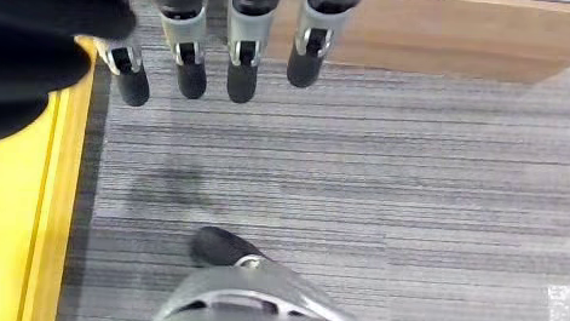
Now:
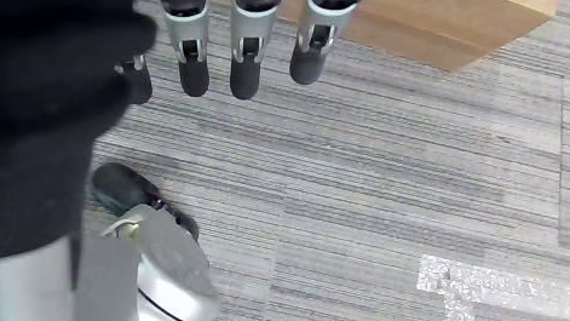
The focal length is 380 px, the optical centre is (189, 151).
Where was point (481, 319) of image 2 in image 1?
out of view
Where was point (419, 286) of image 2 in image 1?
[551, 320]
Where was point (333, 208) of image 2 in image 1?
[440, 252]
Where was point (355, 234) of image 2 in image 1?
[470, 275]
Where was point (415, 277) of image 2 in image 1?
[545, 312]
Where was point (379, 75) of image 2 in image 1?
[457, 102]
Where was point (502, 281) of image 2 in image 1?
out of view
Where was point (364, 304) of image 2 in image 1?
out of view
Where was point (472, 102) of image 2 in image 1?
[563, 111]
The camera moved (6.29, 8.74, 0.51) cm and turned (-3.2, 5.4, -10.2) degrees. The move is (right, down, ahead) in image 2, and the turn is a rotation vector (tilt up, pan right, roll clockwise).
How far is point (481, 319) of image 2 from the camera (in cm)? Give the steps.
Match in image 1: out of view, so can't triangulate
Depth by eye ≈ 61.3 cm
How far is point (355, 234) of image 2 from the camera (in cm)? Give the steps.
Match in image 1: (470, 275)
Lens distortion: small
Corrected for the turn = (470, 275) rotated by (3.2, -5.4, 10.2) degrees = (392, 286)
Disparity in y = 286 - 234 = 52 px
Pixels from centre = 286 - 151 = 135 px
Depth = (focal length · move down - pixels from centre · move ahead) / disparity = (380 · 8.74 - 135 · 0.51) / 52 = (3321.2 - 68.85) / 52 = 3252.35 / 52 = 62.5 cm
